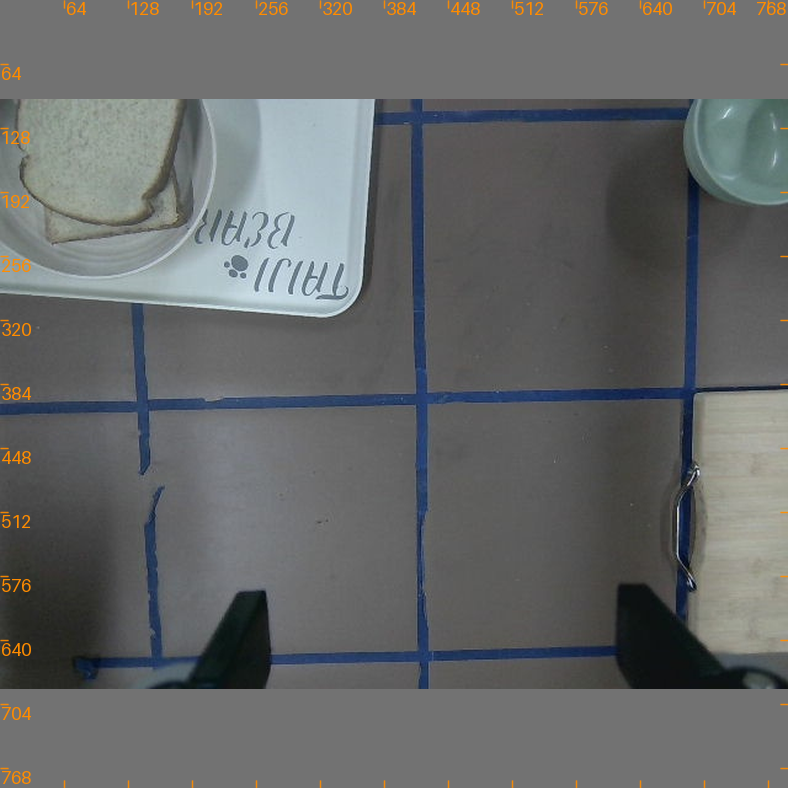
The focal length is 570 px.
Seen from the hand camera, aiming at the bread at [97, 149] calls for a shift up.
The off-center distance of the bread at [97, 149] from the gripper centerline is 9.6 inches to the left.
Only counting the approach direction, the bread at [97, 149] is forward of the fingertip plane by 11.9 inches.
